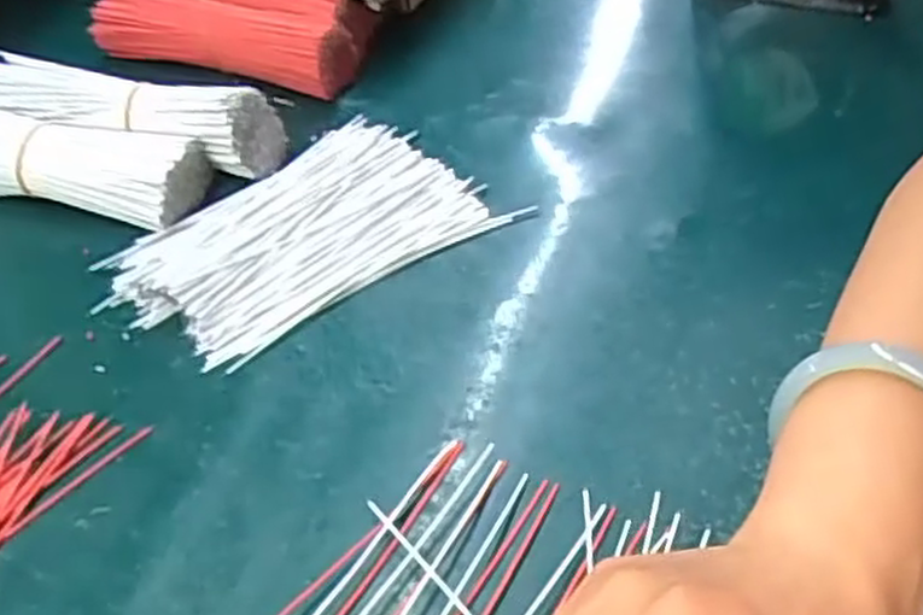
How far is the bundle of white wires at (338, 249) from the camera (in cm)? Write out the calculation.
Edges: (98, 311), (537, 210)
Actual span ≈ 20.5 cm
Apparent span = √((537 - 98)² + (311 - 210)²) = 450 px
Focal length ≈ 920 px
Distance = focal length · actual span / apparent span = 920 · 20.5 / 450 = 41.9 cm
